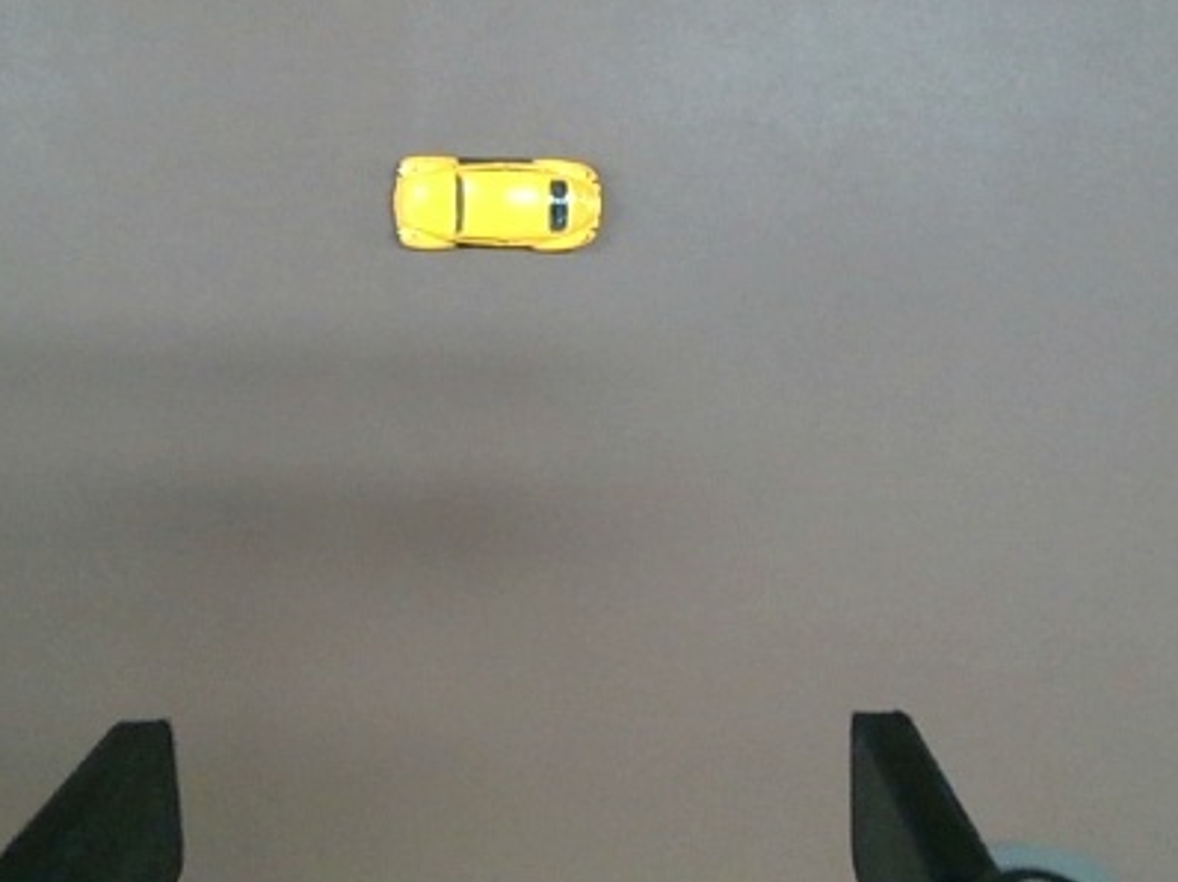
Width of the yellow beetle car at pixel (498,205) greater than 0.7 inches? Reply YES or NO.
YES
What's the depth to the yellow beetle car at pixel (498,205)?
55.8 centimetres
